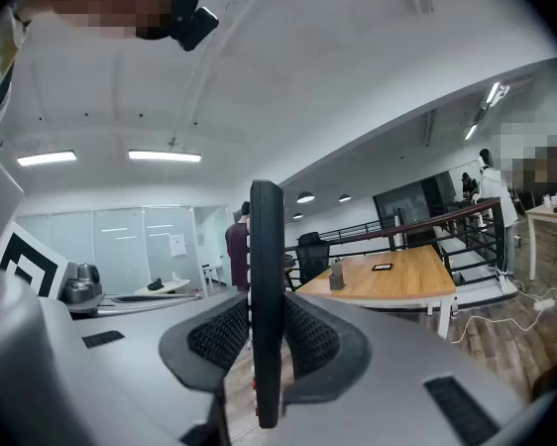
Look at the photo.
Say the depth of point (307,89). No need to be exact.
Its depth is about 7 feet.
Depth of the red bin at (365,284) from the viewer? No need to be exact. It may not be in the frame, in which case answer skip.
skip
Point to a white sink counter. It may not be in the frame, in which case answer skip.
skip
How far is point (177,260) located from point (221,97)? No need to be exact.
I get 13 feet.
